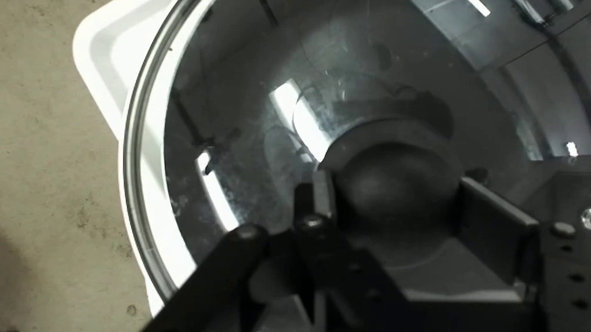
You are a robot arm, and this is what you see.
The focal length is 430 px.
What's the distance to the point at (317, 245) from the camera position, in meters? 0.114 m.
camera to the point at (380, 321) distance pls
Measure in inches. Close to 3.2 in.
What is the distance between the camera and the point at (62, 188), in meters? 1.210 m.
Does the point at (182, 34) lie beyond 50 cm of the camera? nope
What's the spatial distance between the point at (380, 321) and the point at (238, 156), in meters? I'd say 0.147 m.
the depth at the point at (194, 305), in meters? That's 0.093 m.
